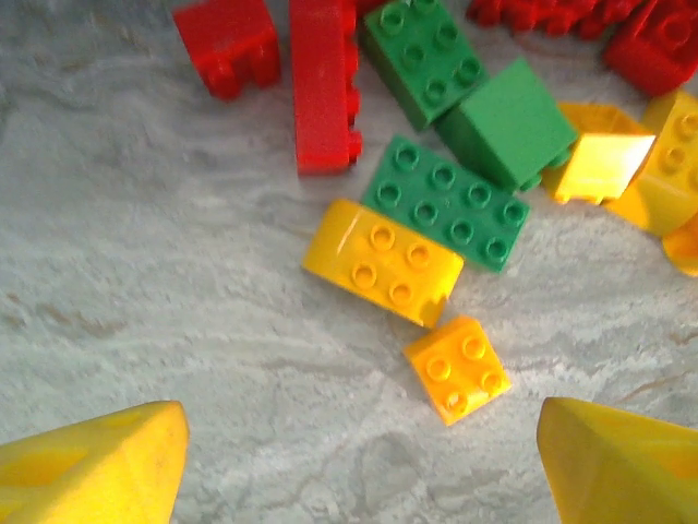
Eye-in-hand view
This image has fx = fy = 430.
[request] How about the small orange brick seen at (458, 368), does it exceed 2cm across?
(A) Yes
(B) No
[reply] (A) Yes
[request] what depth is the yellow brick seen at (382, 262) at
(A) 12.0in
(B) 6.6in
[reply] (B) 6.6in
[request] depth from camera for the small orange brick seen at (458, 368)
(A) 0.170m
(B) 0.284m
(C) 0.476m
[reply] (A) 0.170m
